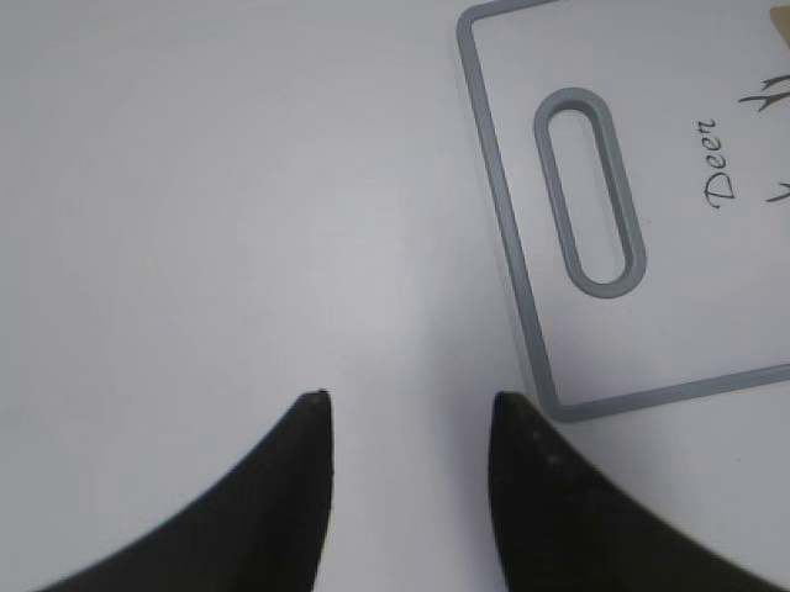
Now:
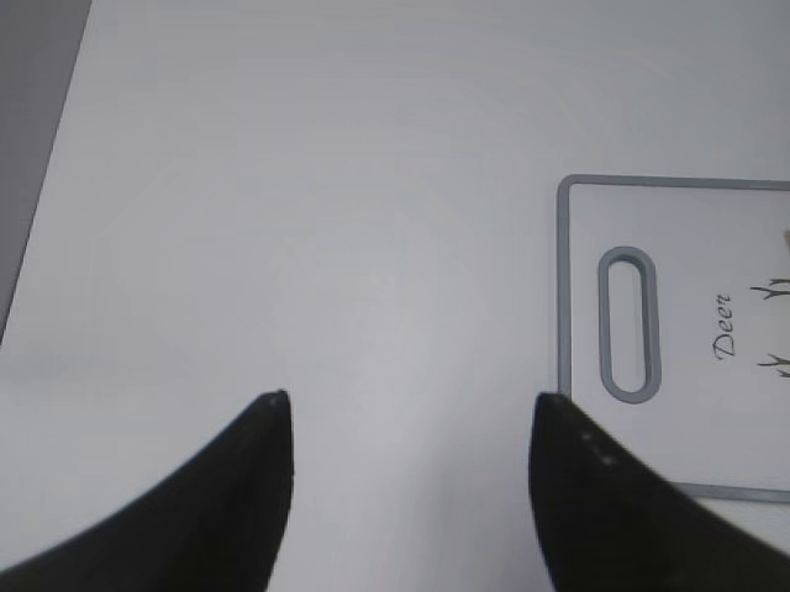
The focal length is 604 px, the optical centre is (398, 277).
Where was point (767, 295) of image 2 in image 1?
[762, 104]
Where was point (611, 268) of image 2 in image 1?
[552, 124]
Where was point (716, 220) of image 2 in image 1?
[676, 18]
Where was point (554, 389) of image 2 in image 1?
[513, 305]
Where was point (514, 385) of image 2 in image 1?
[461, 314]
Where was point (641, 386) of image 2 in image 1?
[621, 272]
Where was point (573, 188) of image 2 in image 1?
[474, 27]
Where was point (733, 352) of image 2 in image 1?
[732, 193]
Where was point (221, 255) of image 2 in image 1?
[35, 249]
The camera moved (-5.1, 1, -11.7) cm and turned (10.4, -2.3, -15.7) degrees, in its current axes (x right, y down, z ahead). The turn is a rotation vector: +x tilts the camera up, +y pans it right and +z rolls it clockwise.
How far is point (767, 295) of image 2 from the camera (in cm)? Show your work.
Match in image 1: (762, 104)
Lens distortion: small
Without the rotation = (762, 104) rotated by (-10.4, 2.3, 15.7) degrees = (807, 321)
Shift in x = 807 - 767 = 40 px
Pixels from centre = 807 - 398 = 409 px
Depth = (focal length * move right - pixels from centre * move ahead) / shift = (604 * (-5.1) - 409 * (-11.7)) / 40 = (-3080.4 - (-4785.3)) / 40 = 1704.9 / 40 = 42.6 cm
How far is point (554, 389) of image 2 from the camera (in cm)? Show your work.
Match in image 1: (513, 305)
Lens distortion: small
Without the rotation = (513, 305) rotated by (-10.4, 2.3, 15.7) degrees = (514, 451)
Shift in y = 451 - 389 = 62 px
Pixels from centre = 451 - 277 = 174 px
Depth = (focal length * move down - pixels from centre * move ahead) / shift = (604 * 1 - 174 * (-11.7)) / 62 = (604 - (-2035.8)) / 62 = 2639.8 / 62 = 42.6 cm
